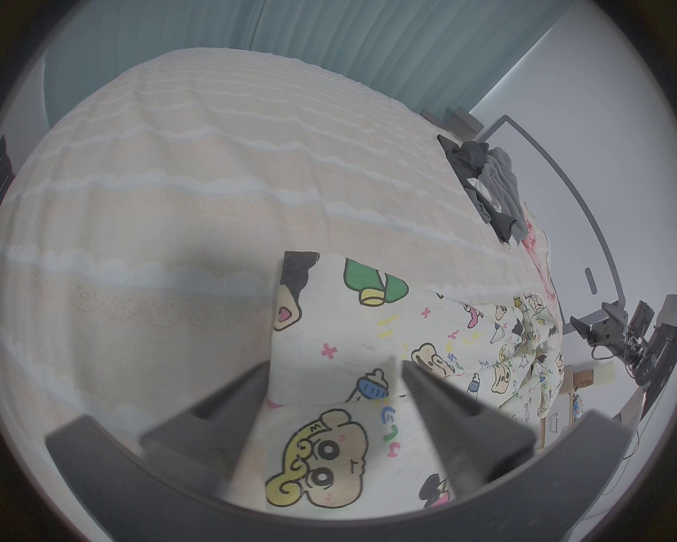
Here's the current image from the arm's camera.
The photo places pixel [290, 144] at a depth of 171 mm.
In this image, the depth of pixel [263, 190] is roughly 130 mm.
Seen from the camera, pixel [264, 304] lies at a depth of 97 mm.
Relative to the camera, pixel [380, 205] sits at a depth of 184 mm.
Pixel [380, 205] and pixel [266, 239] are 126 mm apart.
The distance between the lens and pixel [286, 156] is 160 mm.
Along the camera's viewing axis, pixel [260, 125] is 169 mm out.
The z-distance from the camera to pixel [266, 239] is 114 mm.
